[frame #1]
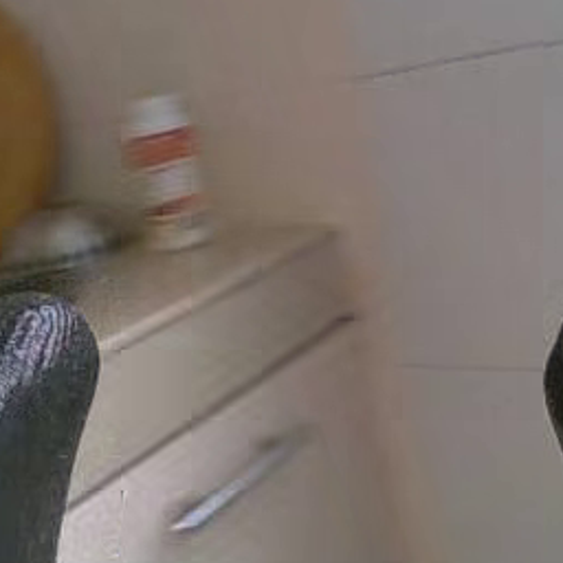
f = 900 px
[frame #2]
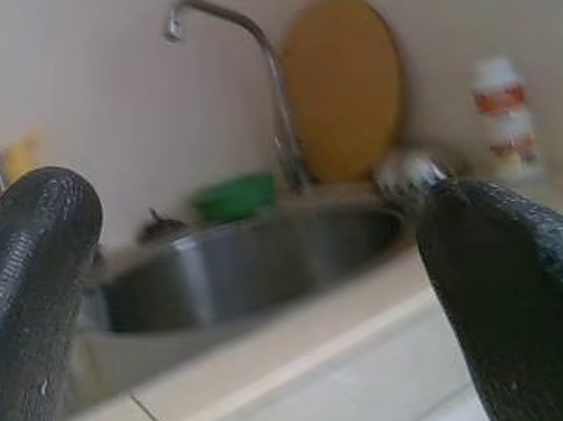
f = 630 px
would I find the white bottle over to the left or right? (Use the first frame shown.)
left
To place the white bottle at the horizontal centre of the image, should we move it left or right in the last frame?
left
